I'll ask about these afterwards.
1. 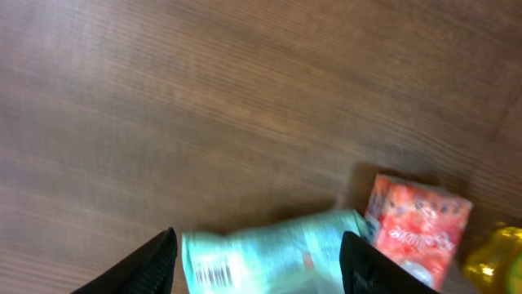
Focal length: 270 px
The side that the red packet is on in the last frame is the right.
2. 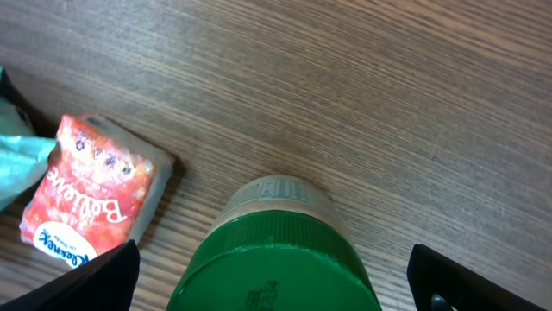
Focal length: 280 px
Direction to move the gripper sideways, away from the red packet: right.
